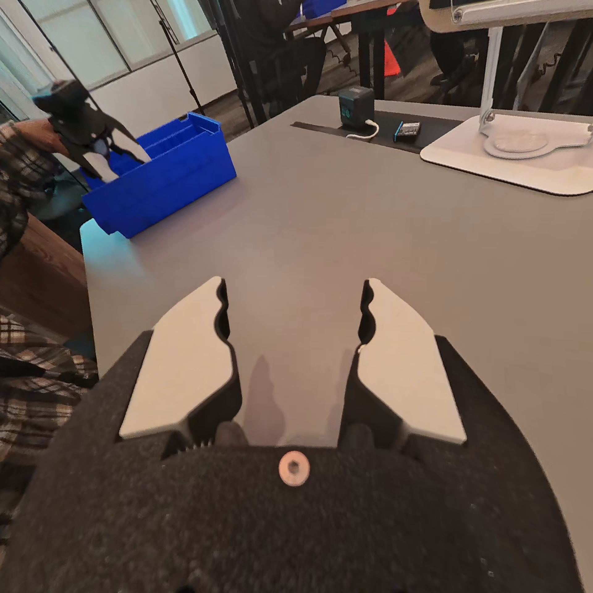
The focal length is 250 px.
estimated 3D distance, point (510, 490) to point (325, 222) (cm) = 36.1
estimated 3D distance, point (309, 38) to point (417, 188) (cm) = 255.1
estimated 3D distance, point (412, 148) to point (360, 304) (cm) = 34.5
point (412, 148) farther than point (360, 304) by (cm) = 16.7
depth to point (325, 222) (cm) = 37.8
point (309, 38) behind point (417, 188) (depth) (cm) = 165.4
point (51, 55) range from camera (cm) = 311.4
